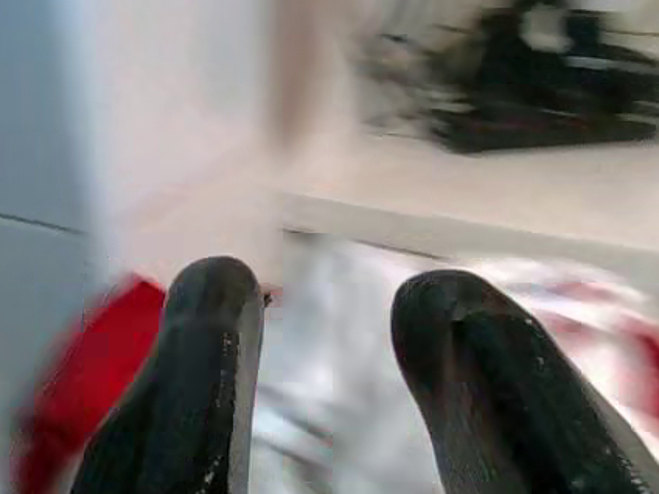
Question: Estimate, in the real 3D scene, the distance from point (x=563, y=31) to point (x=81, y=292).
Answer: 713 millimetres

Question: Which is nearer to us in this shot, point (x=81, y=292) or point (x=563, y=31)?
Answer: point (x=81, y=292)

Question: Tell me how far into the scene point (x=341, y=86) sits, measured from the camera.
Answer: 572 millimetres

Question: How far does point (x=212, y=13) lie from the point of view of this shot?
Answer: 355 millimetres

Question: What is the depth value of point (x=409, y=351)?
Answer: 96 millimetres

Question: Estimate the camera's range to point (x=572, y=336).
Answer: 229 millimetres

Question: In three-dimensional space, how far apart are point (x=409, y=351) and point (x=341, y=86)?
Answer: 502 millimetres

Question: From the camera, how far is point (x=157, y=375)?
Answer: 66 millimetres

